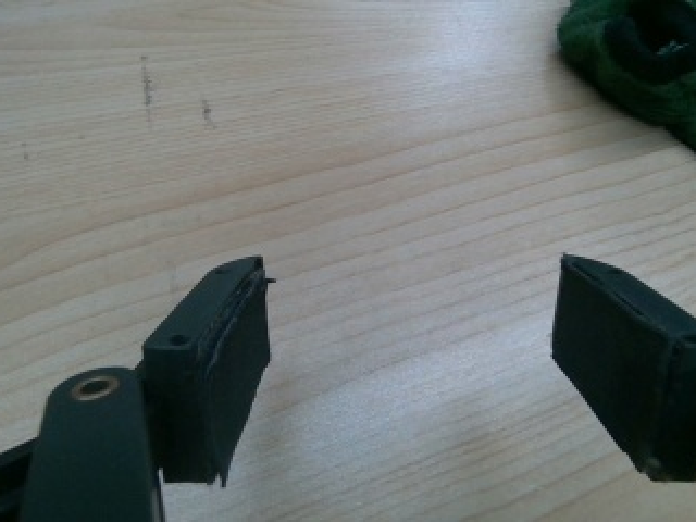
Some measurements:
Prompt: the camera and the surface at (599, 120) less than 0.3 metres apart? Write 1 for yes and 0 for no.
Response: 1

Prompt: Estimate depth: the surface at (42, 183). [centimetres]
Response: 16.3 centimetres

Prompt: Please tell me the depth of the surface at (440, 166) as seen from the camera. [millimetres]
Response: 173 millimetres

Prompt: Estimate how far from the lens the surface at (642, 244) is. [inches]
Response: 6.2 inches

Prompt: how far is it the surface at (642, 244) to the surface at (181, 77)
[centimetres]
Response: 18.4 centimetres

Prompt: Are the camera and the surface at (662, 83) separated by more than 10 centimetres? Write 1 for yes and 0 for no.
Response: 1

